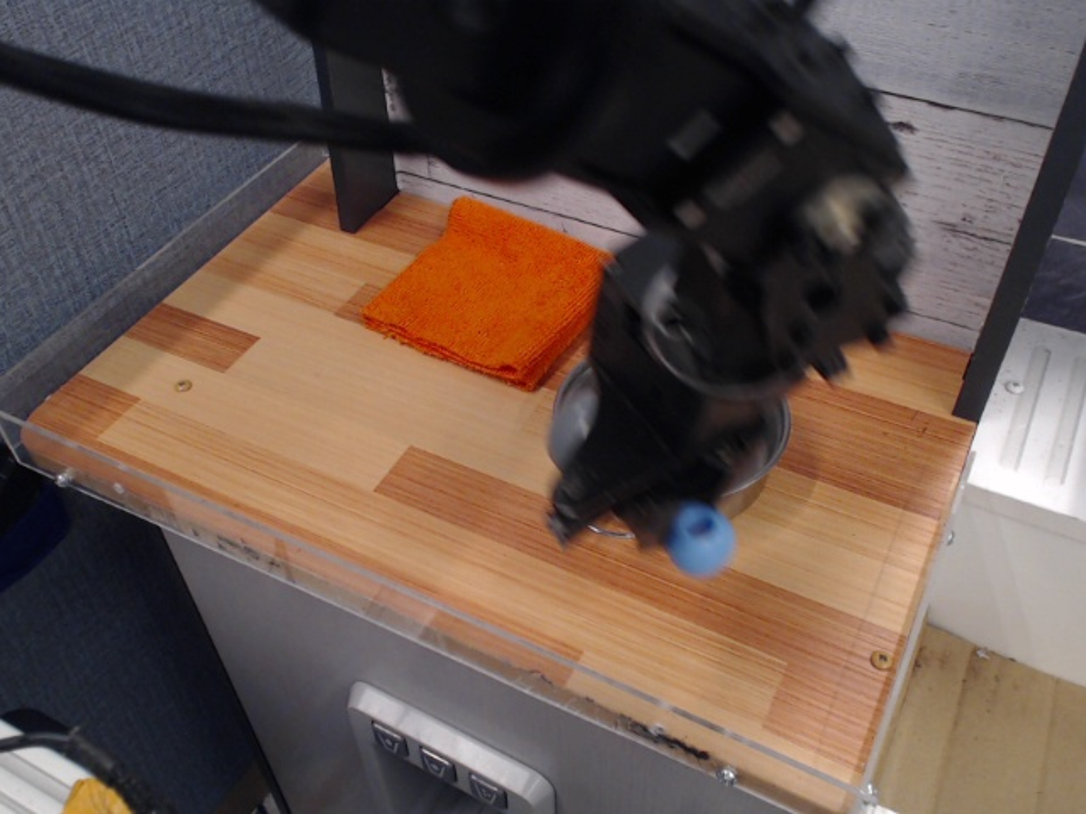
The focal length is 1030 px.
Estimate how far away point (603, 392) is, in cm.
30.3
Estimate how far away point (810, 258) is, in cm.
20.1
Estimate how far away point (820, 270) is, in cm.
20.7
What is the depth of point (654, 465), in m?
0.29
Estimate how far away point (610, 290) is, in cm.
27.5
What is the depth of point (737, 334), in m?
0.24
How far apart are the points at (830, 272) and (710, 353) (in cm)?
4.8
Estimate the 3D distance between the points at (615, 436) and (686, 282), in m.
0.06
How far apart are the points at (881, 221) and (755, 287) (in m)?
0.04
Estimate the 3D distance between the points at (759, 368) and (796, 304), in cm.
4.2
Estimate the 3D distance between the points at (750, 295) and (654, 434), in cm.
8.0
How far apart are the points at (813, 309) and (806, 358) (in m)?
0.02
